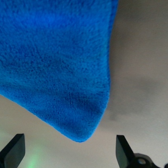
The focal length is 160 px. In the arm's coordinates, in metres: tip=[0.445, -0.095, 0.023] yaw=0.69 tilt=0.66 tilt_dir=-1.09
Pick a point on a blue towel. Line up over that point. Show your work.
Blue towel: at (33, 52)
Spot straight below the gripper: (72, 133)
Error right in the picture ≈ -0.025 m
Error up in the picture ≈ 0.096 m
Picture right, in the arm's axes = (cos(yaw), sin(yaw)) = (cos(0.69), sin(0.69)) = (0.771, 0.637)
Picture up, in the arm's axes = (-sin(yaw), cos(yaw)) = (-0.637, 0.771)
Move = error right × picture right + error up × picture up = -0.025 × (0.771, 0.637) + 0.096 × (-0.637, 0.771) = (-0.080, 0.058) m
Goal = tip + move = (0.445, -0.095) + (-0.080, 0.058) = (0.365, -0.037) m
Distance to move = √((-0.080)² + 0.058²) = 0.099 m
Lined up already (within 0.02 m)? 0.099 ≥ 0.02, so no
